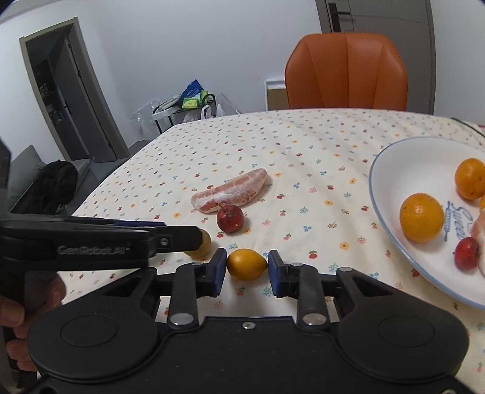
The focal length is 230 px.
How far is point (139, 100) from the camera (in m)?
2.178
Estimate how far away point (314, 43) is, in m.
0.714
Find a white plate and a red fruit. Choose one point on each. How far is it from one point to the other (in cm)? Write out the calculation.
White plate: pixel (421, 164), depth: about 18.9 cm
Red fruit: pixel (229, 215), depth: about 20.3 cm
Gap across the image: about 21.0 cm
Depth gap = 20.3 - 18.9 = 1.4 cm
Distance = sqrt(gap across the image^2 + depth gap^2) = sqrt(21.0^2 + 1.4^2) = 21.0 cm
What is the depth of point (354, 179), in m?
0.222
